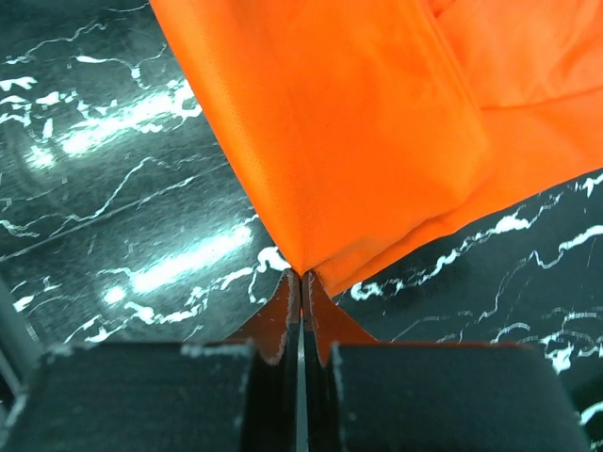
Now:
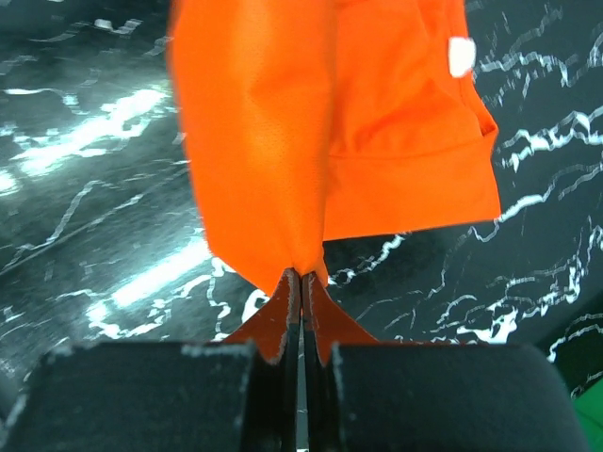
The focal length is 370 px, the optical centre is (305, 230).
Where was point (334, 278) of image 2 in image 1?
[381, 288]
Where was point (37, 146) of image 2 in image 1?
[98, 116]
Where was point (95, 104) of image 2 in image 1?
[160, 80]
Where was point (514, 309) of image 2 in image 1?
[570, 345]
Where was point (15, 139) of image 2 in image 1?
[79, 107]
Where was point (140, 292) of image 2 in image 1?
[180, 278]
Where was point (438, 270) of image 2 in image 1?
[492, 293]
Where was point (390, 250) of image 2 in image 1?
[443, 265]
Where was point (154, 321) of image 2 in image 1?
[189, 310]
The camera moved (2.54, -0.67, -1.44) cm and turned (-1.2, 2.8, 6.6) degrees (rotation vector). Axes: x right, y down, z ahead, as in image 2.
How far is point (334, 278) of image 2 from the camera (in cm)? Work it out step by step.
Same point in image 1: (381, 288)
Lens distortion: small
Corrected for the turn = (381, 288) rotated by (1.2, -2.8, -6.6) degrees = (368, 272)
Disparity in x = 368 − 334 = 34 px
Pixels from centre = 368 − 305 = 63 px
Depth = (focal length × move right − pixels from centre × move ahead) / disparity = (370 × 2.54 − 63 × (-1.44)) / 34 = (939.8 − (-90.72)) / 34 = 1030.52 / 34 = 30.3 cm
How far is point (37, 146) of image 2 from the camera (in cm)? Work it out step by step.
Same point in image 1: (98, 116)
Lens distortion: small
Corrected for the turn = (98, 116) rotated by (1.2, -2.8, -6.6) degrees = (59, 130)
Disparity in x = 59 − 37 = 22 px
Pixels from centre = 59 − 305 = -246 px
Depth = (focal length × move right − pixels from centre × move ahead) / disparity = (370 × 2.54 − (-246) × (-1.44)) / 22 = (939.8 − 354.24) / 22 = 585.56 / 22 = 26.6 cm
